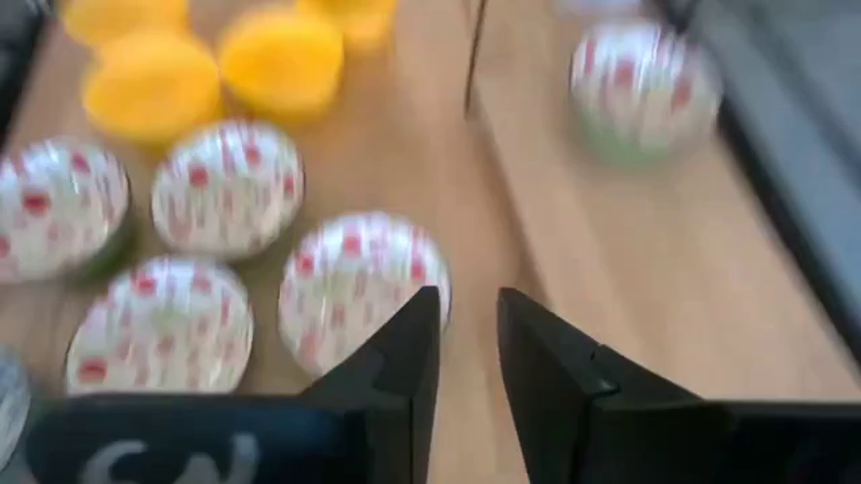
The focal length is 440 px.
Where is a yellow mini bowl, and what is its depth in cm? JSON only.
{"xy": [283, 46], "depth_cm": 45.7}
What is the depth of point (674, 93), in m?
0.397
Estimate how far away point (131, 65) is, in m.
0.449
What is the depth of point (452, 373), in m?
0.316
